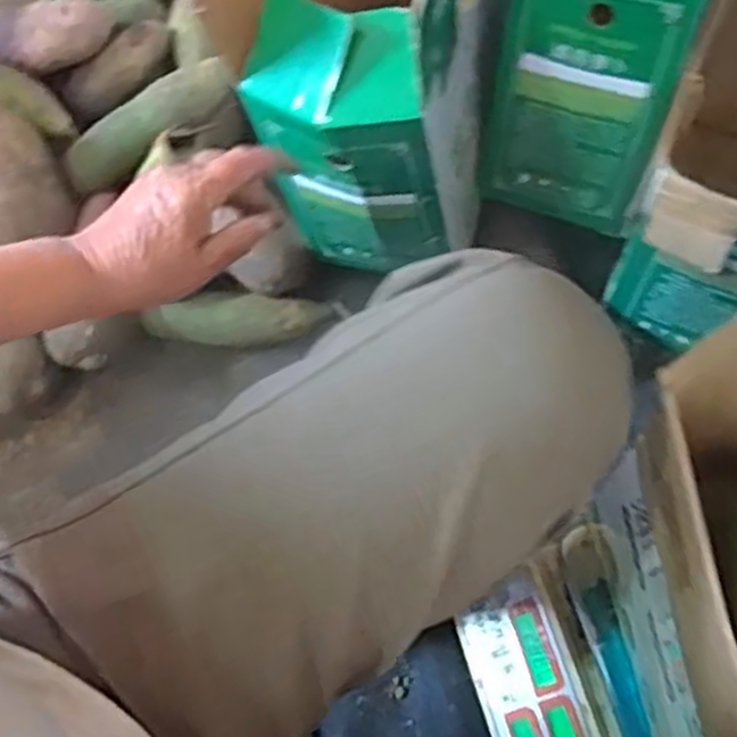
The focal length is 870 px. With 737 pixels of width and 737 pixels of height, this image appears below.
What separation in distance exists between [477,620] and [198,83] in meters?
0.553

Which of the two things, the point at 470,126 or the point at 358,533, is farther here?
the point at 470,126

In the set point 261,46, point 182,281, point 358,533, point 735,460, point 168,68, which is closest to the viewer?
point 358,533

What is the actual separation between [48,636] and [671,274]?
529 mm

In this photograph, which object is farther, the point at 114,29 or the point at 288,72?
the point at 114,29

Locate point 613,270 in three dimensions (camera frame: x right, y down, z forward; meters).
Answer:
(0.222, -0.090, 0.776)

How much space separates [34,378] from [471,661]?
1.483 feet

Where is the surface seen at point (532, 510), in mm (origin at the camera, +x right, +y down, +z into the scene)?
(76, 64, 402)

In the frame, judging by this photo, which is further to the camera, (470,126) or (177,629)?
(470,126)

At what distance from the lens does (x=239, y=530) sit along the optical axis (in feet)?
1.274

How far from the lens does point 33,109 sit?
810mm

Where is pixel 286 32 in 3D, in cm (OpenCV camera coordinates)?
(-5.3, -21.8, 55.8)

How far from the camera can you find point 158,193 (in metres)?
0.483

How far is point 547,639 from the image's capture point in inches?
26.71

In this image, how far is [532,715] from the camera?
67.9 centimetres

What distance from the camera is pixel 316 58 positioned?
56.0cm

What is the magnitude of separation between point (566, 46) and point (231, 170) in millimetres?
300

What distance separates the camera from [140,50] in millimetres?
886

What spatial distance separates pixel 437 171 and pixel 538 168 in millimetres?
162

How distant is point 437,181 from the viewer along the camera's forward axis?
24.93 inches

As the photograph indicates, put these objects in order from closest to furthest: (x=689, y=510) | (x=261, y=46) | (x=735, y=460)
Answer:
(x=689, y=510), (x=261, y=46), (x=735, y=460)

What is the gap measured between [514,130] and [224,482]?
1.508 feet

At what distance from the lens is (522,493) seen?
389 millimetres
